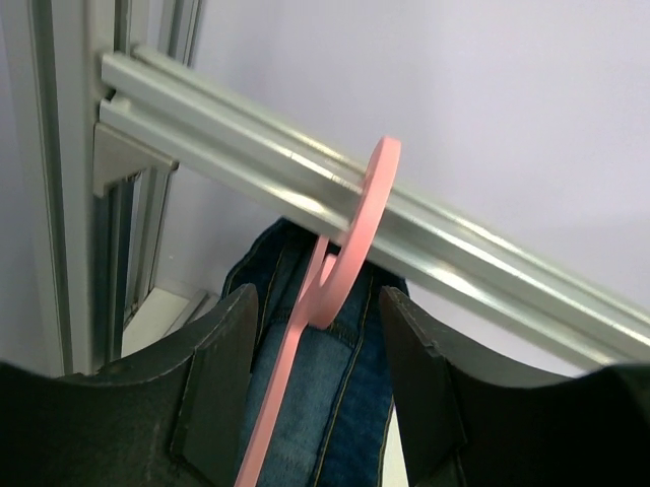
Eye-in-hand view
The distance from the camera to the spot at pixel (516, 244) is 18 cm.
Comparing the spot at pixel (428, 30) with the spot at pixel (503, 404), the nearer to the camera is the spot at pixel (503, 404).
Out of the spot at pixel (553, 67) and the spot at pixel (553, 178), closest to the camera is the spot at pixel (553, 67).
